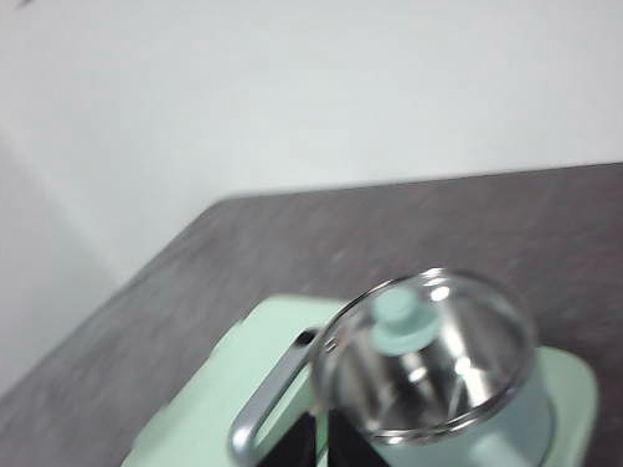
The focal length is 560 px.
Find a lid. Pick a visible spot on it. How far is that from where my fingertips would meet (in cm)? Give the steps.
Where the fingertips would meet: pixel (323, 430), depth ≈ 12.3 cm
Lid: pixel (446, 369), depth ≈ 40.9 cm
Ahead = object depth - fingertip depth = 40.9 - 12.3 = 28.6 cm
Right of the fingertips ≈ 9.2 cm
Down from the fingertips ≈ 2.4 cm
Straight-line distance = √(ahead² + right² + down²) = √(28.6² + 9.2² + 2.4²) = 30.1 cm
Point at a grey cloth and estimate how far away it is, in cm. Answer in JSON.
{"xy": [600, 245], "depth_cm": 60.8}
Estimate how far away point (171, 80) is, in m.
1.018
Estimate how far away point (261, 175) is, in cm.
107.7
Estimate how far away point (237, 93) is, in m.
0.965
